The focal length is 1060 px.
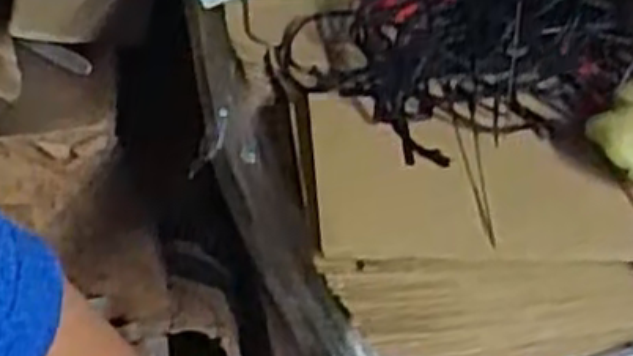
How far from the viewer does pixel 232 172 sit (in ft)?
1.421

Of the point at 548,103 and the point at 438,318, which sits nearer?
the point at 438,318

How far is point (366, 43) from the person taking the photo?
1.434 feet

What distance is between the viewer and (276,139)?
42.6 cm

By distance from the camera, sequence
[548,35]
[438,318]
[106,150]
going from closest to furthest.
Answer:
[438,318] < [548,35] < [106,150]

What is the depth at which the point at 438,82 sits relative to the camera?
432mm

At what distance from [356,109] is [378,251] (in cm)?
6.5

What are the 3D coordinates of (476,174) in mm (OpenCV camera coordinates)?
(61, -2, 410)

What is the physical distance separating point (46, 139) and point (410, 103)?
19.9 centimetres

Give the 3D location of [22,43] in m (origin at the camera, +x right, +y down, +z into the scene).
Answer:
(-0.158, -0.072, 0.569)

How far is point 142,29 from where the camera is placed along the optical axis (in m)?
0.562

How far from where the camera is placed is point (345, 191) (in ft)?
1.317

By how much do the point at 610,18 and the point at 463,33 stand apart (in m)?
0.059

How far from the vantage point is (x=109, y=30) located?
1.887 ft

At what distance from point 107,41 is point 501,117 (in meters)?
0.245

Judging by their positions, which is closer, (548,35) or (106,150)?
(548,35)

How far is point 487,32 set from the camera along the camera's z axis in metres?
0.437

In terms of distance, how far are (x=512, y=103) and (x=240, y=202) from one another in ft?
0.383

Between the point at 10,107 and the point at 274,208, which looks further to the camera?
the point at 10,107

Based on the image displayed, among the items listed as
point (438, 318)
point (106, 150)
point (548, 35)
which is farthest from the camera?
point (106, 150)

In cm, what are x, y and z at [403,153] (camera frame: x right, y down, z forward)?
(3.4, -0.9, 41.3)

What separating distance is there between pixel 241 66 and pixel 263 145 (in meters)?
0.042

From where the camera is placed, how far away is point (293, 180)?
41.3 cm
